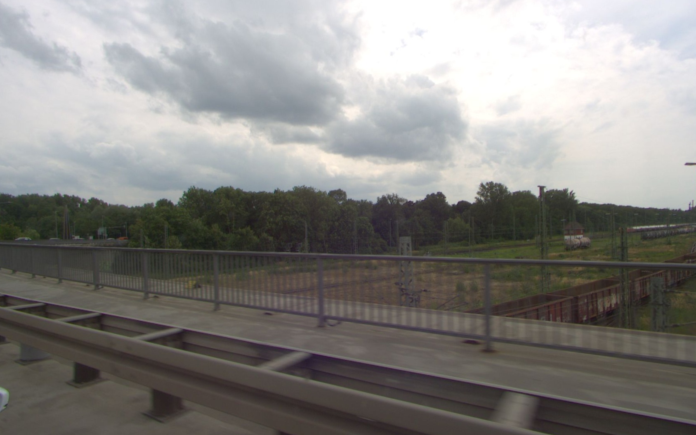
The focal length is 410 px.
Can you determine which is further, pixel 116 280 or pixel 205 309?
pixel 116 280

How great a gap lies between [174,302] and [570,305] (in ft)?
114

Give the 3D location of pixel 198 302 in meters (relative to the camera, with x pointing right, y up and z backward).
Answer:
(-2.80, -1.54, -7.71)

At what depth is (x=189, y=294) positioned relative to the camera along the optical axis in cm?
869

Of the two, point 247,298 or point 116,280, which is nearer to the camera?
point 247,298

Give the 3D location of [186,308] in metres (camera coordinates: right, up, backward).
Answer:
(-2.81, -1.53, -7.19)

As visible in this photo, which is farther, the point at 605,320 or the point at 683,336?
the point at 605,320

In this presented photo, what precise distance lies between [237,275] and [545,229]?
52.9 metres

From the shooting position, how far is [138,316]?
6.62 metres

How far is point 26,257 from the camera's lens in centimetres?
1380

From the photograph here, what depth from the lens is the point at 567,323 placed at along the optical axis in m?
33.2

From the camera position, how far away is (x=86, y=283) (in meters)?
10.7

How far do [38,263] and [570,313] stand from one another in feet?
117

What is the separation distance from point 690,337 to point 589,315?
7.61 meters

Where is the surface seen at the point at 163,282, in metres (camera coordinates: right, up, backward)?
(-3.64, -1.24, -8.19)

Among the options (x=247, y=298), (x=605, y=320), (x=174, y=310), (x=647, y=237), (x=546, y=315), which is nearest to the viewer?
(x=174, y=310)

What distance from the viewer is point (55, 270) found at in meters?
11.9

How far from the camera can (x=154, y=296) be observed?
27.9ft

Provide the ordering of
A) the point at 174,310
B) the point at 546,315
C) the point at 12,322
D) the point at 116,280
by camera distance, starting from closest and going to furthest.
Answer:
the point at 12,322 < the point at 174,310 < the point at 116,280 < the point at 546,315

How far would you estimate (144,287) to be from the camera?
888cm

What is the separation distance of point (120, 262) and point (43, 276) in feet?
17.8

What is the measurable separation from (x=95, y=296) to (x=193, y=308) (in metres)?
2.98

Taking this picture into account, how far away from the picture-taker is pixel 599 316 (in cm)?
3718
